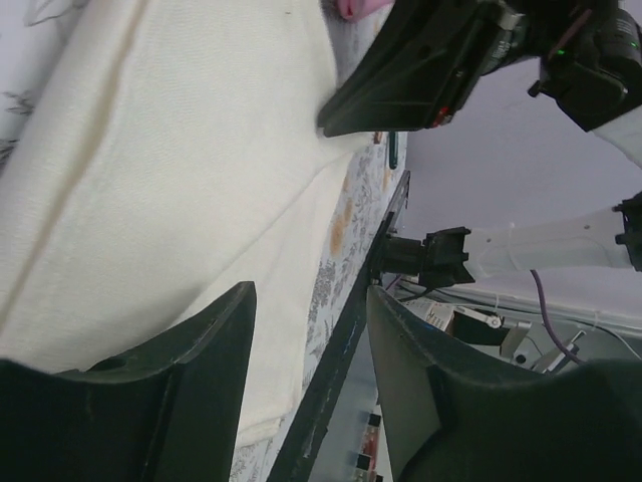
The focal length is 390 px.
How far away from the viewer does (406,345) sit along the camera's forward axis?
0.285ft

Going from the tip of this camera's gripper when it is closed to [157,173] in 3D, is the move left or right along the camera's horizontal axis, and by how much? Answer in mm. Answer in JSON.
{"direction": "left", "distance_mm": 52}

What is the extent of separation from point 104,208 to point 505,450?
0.11 meters

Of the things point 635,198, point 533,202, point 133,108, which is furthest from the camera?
point 533,202

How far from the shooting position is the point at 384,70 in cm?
26.0

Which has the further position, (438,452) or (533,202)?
(533,202)

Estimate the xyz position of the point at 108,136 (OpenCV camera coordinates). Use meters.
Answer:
(-0.057, -0.030, 0.110)

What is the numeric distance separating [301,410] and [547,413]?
348 mm

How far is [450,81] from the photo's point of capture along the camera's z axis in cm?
27.1

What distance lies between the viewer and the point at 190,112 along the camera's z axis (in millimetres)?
147

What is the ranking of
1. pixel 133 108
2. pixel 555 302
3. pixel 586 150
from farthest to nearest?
pixel 555 302 > pixel 586 150 > pixel 133 108

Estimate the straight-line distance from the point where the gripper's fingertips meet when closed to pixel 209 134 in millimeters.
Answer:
76

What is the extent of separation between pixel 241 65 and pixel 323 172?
0.430ft

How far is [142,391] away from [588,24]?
14.53 inches

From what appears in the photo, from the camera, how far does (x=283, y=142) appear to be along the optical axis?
0.756 ft

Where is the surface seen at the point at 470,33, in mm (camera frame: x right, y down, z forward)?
(99, -131, 243)

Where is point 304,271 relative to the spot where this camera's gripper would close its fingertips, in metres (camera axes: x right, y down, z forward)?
(-0.005, 0.002, 0.147)

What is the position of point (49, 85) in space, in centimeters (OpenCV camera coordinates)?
(-6.5, -3.9, 9.6)

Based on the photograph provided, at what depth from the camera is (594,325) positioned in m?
0.90

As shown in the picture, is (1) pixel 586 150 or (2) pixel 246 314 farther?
(1) pixel 586 150

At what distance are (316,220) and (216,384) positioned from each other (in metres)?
0.22

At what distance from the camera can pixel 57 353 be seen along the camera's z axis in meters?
0.11

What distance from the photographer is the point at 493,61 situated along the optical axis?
28.0cm

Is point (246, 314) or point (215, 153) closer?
point (246, 314)

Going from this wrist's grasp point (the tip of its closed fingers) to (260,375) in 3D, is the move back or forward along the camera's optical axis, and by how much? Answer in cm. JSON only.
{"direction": "forward", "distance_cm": 9.5}

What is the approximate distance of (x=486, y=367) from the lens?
72mm

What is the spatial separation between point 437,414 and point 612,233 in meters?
0.52
